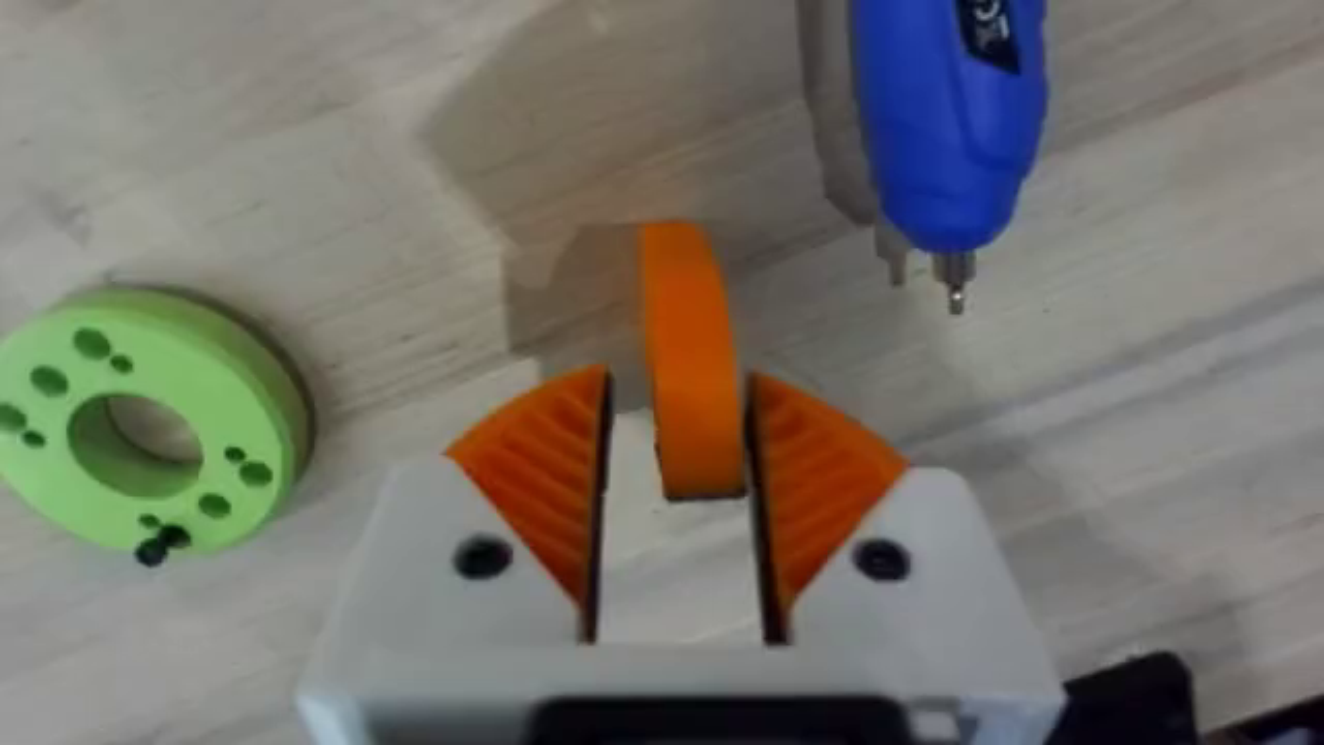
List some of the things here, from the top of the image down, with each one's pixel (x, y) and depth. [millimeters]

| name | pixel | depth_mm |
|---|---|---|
| blue electric screwdriver | [952, 94] | 192 |
| green plastic ring | [249, 412] | 230 |

